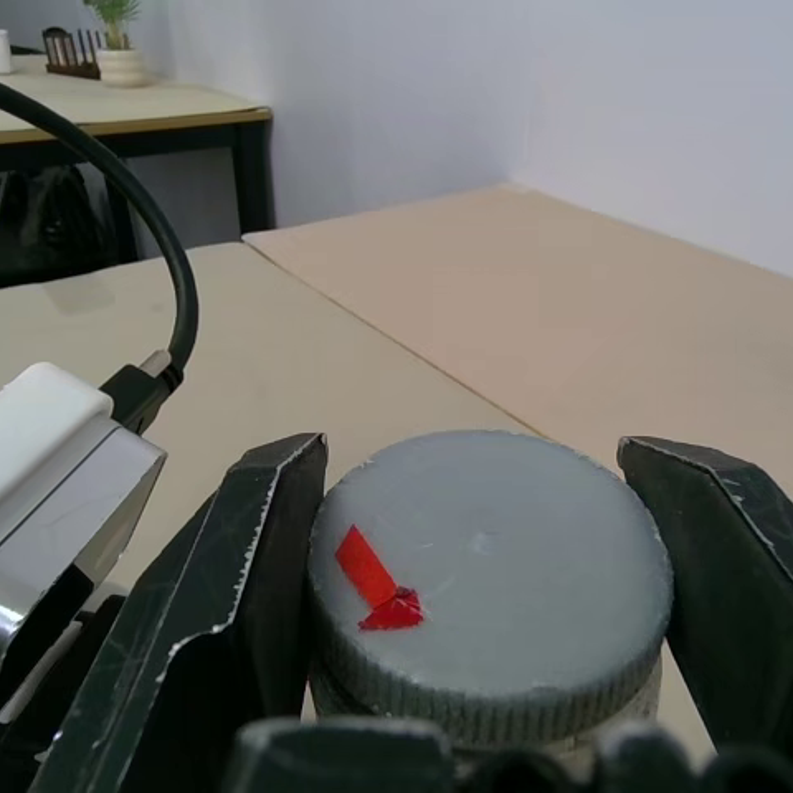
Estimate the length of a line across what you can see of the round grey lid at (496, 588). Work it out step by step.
True span: about 4.2 cm
Edges: (313, 588), (671, 588)
Span in the image = 671 - 313 = 358 px
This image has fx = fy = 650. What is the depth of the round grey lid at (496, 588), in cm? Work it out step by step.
Depth = focal length * true span / span in the image = 650 * 4.2 / 358 = 7.6 cm
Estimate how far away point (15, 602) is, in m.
0.089
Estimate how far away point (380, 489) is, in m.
0.088
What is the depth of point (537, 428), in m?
0.381
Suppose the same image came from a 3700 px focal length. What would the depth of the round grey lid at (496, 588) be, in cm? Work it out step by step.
Depth = focal length * true span / span in the image = 3700 * 4.2 / 358 = 43.4 cm
